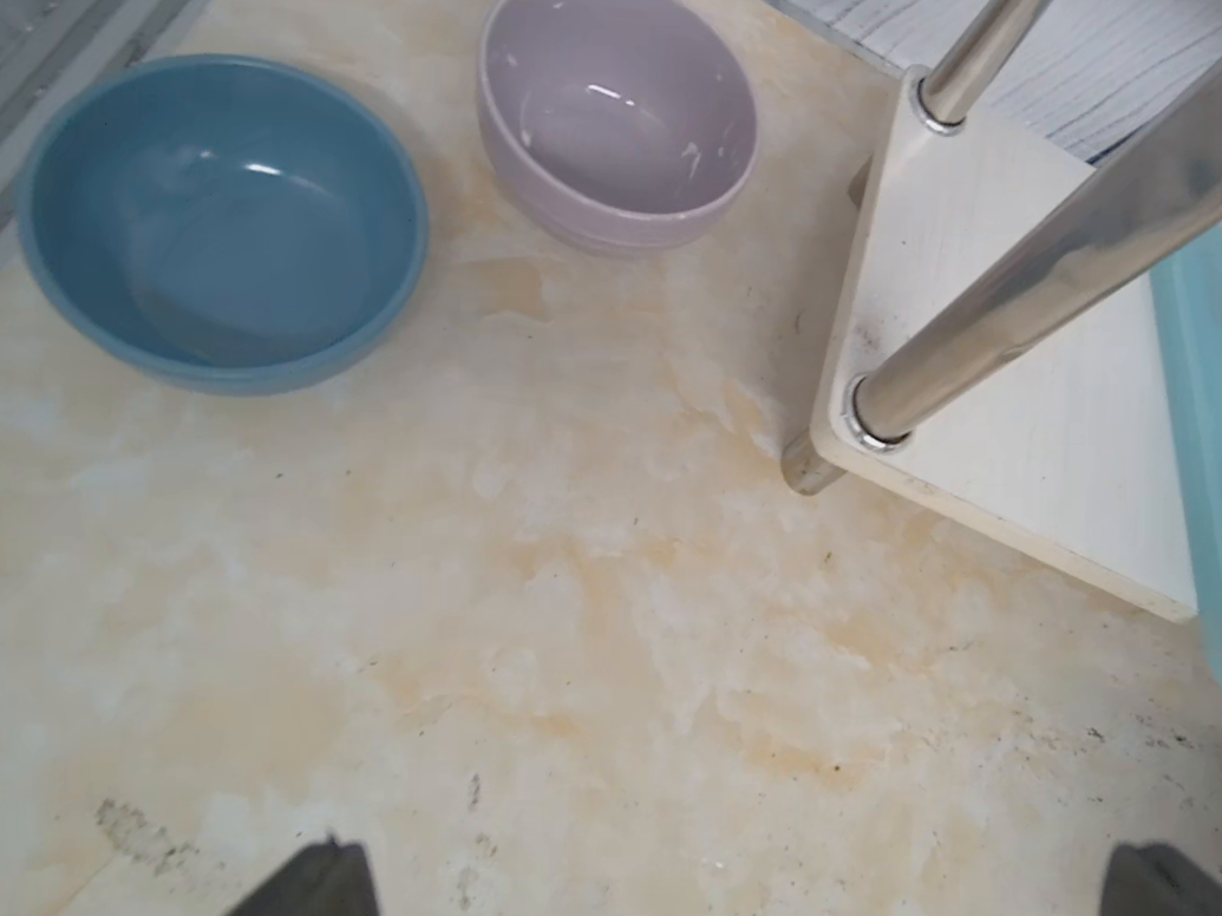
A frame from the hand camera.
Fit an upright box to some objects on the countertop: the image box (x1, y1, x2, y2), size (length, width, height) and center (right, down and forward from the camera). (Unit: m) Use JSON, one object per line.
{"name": "blue bowl", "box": [17, 55, 429, 394], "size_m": [0.114, 0.110, 0.038], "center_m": [-0.128, -0.075, 0.295]}

